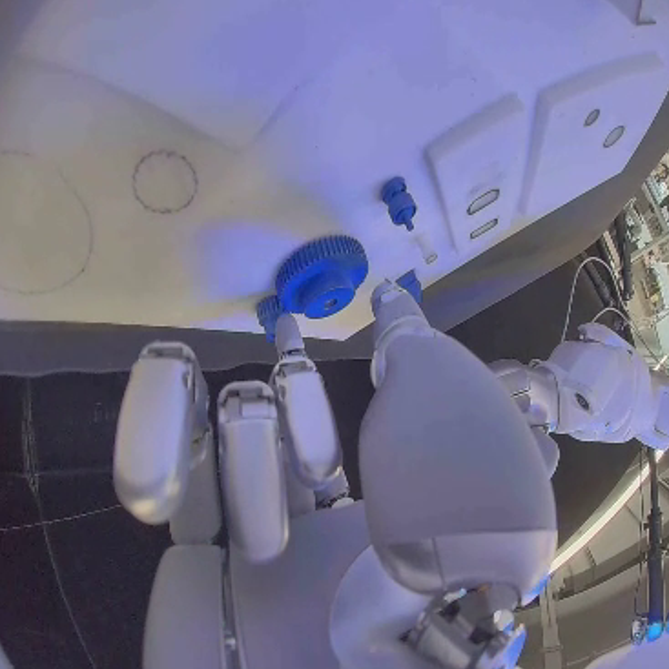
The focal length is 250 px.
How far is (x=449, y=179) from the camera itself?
11.3 cm

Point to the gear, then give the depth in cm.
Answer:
(323, 276), 14.1 cm

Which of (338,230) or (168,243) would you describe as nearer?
(168,243)

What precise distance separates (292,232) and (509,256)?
28.9 centimetres

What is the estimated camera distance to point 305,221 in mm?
120

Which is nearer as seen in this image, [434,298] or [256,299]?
[256,299]

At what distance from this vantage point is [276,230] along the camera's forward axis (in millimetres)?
117

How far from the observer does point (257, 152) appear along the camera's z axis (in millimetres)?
78

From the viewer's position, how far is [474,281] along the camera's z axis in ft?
1.035

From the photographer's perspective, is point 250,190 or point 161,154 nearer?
point 161,154

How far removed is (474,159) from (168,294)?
0.173m

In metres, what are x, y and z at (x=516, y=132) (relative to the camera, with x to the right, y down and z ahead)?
(0.092, -0.088, 0.091)

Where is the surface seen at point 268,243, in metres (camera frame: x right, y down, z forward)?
(-0.034, -0.038, 0.123)

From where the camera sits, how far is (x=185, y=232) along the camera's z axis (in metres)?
0.093

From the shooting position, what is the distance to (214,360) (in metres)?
0.225

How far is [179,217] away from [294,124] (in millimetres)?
54

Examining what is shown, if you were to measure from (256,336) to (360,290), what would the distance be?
9.8 cm

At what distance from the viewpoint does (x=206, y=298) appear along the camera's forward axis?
0.139 meters
